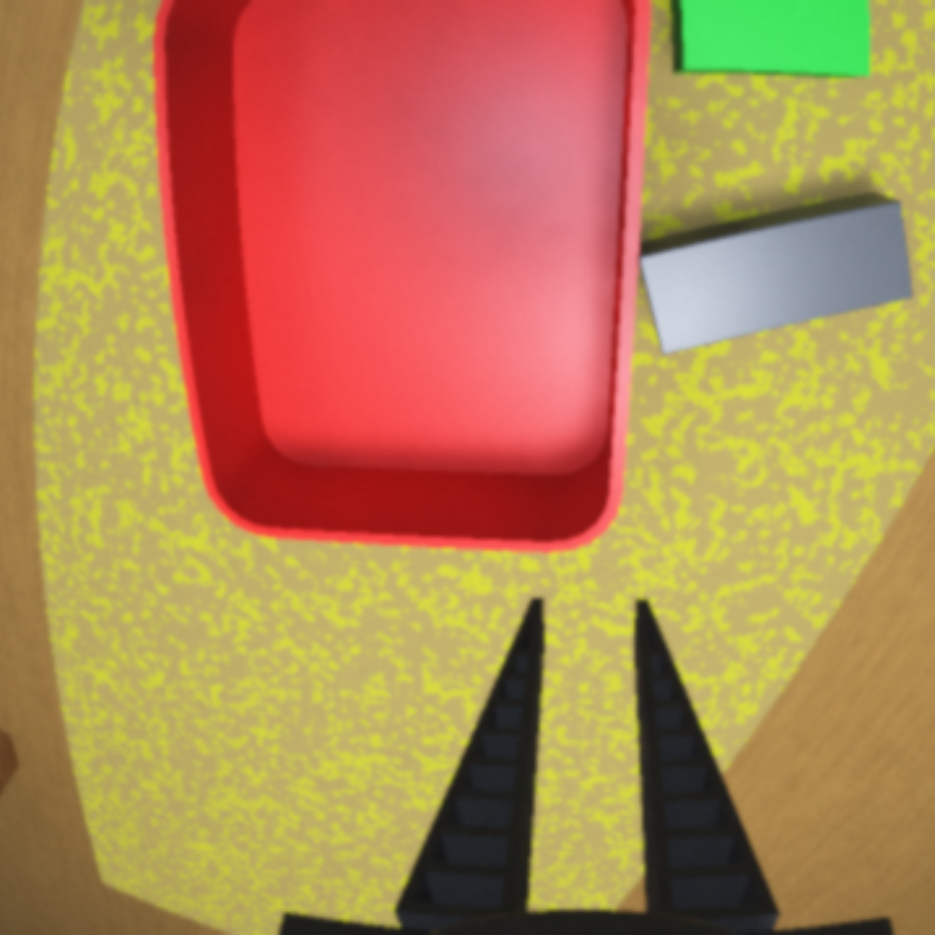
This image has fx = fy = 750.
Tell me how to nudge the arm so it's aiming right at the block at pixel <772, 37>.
Right by 7.2 cm, up by 14.9 cm.
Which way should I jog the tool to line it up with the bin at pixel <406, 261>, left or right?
Left.
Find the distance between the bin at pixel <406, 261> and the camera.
34.4 cm.
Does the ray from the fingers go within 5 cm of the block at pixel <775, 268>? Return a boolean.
False
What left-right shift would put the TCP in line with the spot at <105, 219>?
Left by 26.0 cm.
